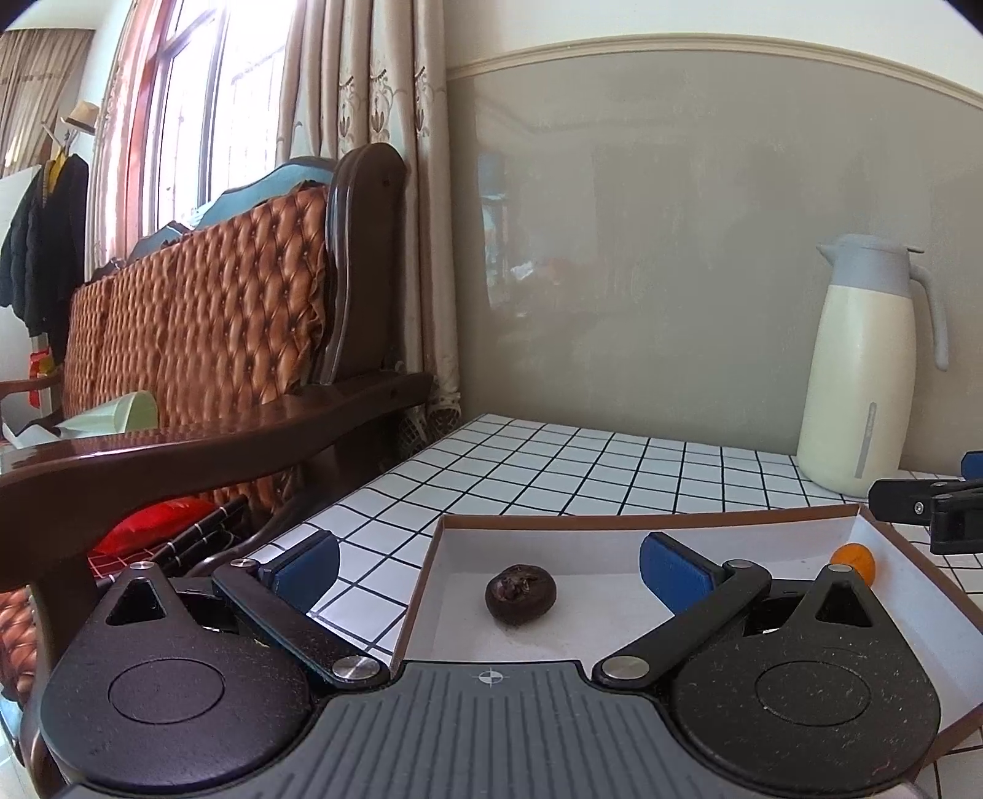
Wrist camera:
need width of the dark fruit
Tell me briefly.
Answer:
Approximately 43 mm.
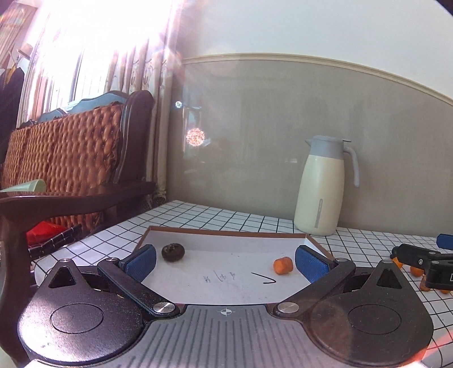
need width of the dark wrinkled fruit
Tell me briefly.
Answer:
Approximately 42 mm.
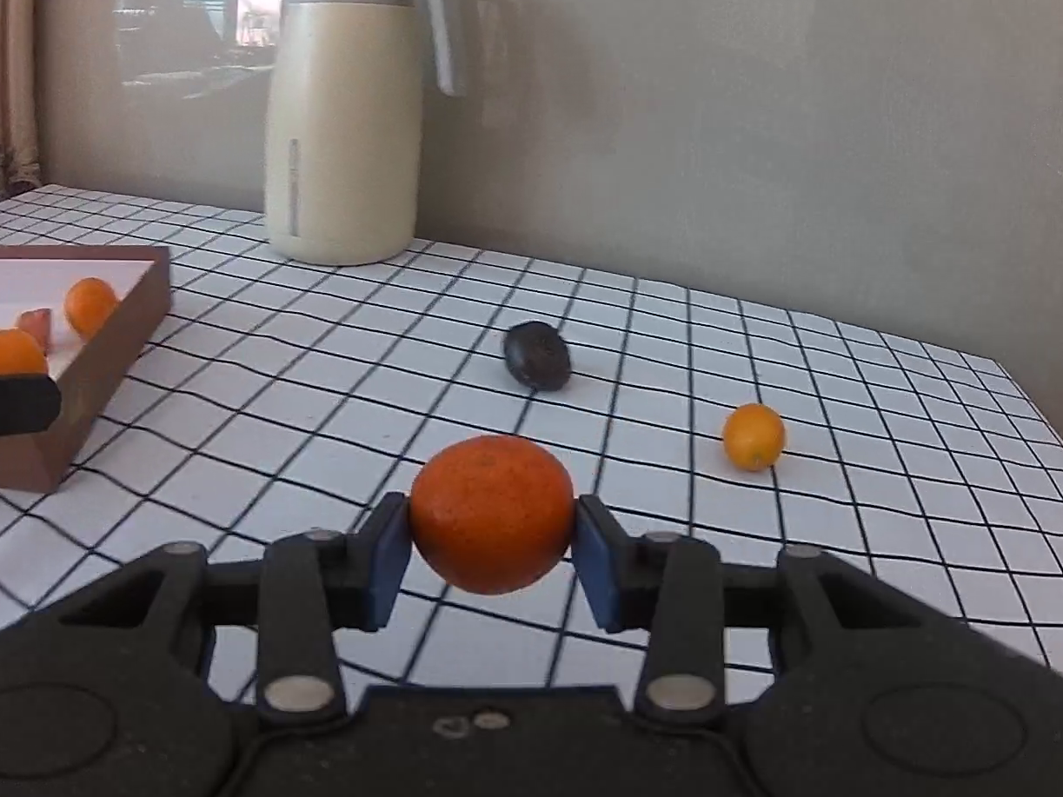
need width of the dark flattened wrinkled fruit
Tell me briefly.
Answer:
Approximately 38 mm.
